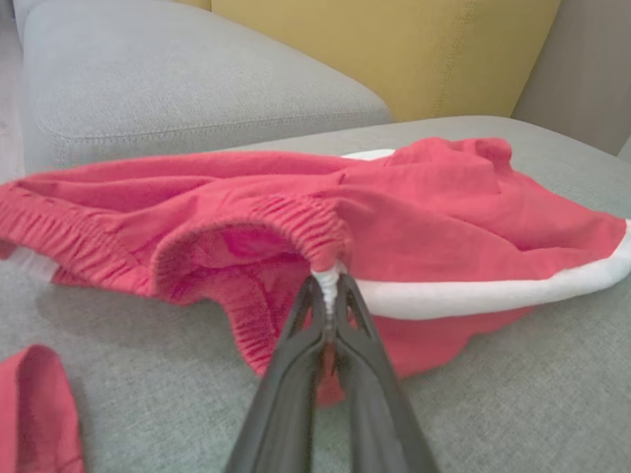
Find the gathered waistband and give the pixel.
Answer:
(306, 232)

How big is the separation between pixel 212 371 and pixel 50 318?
0.076 metres

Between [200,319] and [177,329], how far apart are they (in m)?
0.010

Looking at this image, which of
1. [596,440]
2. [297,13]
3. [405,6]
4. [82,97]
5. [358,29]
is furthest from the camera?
[297,13]

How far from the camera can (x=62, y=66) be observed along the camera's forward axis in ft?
1.735

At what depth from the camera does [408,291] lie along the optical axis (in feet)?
0.421

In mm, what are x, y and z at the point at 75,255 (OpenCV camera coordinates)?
(-98, 8, 142)

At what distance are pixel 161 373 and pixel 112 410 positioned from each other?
0.020 metres

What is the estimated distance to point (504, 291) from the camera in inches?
5.63

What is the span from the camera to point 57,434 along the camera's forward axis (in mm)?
106

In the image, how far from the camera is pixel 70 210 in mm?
148

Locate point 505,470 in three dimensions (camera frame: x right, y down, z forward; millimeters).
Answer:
(70, 87, 119)

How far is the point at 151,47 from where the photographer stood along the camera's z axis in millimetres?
609

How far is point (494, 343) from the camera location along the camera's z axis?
0.164 metres

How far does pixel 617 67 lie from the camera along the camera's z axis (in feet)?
2.136

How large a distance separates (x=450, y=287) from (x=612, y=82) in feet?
2.691

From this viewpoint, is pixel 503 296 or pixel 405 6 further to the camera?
pixel 405 6

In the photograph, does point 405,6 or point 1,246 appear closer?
point 1,246
